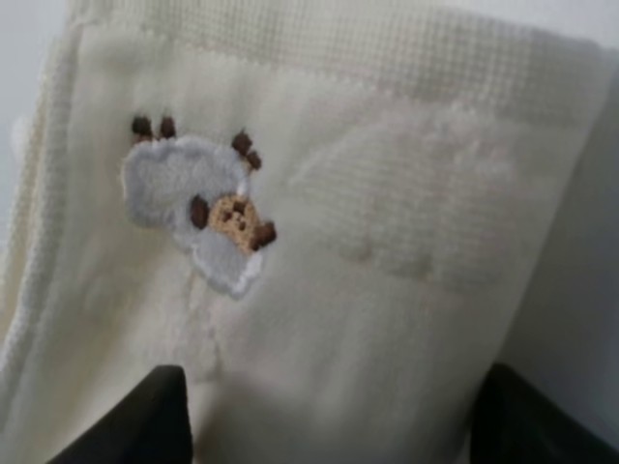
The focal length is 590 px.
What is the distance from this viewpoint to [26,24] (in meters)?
0.202

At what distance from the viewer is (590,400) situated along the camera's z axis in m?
0.107

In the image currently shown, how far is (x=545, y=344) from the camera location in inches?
4.33

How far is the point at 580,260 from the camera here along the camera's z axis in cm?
10.4

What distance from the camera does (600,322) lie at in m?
0.104
